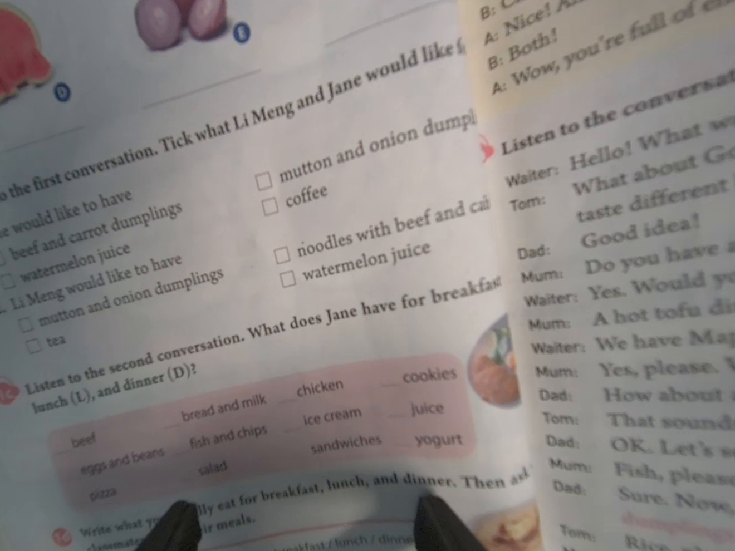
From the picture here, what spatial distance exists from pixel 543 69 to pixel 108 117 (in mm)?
99

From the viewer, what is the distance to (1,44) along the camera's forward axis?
77 millimetres

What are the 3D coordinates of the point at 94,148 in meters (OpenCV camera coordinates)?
(-0.067, -0.029, 0.083)

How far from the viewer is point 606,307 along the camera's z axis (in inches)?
3.74

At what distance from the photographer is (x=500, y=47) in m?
0.089

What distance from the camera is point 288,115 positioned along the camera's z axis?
0.084 metres

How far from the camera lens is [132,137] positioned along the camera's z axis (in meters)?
0.083

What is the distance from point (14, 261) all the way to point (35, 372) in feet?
0.093

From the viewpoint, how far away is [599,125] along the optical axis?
89mm

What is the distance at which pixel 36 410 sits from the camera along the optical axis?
89 millimetres

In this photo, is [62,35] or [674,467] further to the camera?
[674,467]

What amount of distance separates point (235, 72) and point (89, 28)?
0.114 feet

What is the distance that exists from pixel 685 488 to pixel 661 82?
8.5 cm

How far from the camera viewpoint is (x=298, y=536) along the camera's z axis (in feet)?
0.320

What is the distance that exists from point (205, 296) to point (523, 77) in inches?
3.40

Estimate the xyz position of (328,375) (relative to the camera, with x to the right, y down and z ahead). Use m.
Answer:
(-0.010, 0.024, 0.093)

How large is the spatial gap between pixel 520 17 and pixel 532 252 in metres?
0.048

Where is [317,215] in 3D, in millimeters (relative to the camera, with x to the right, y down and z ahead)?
(-12, -13, 88)

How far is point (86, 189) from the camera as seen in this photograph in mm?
84
